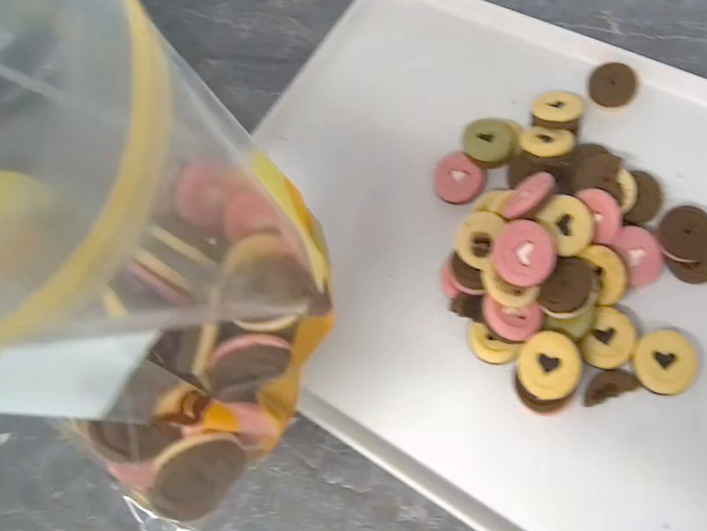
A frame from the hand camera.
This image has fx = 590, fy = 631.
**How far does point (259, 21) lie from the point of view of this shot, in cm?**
46.2 centimeters.

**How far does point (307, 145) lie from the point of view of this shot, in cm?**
39.7 centimeters.

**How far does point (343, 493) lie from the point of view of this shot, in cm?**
30.2 centimeters.

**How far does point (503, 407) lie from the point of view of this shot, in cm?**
29.2 centimeters.

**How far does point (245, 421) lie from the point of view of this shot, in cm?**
24.7 centimeters.

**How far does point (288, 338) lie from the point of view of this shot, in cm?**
25.8 centimeters.

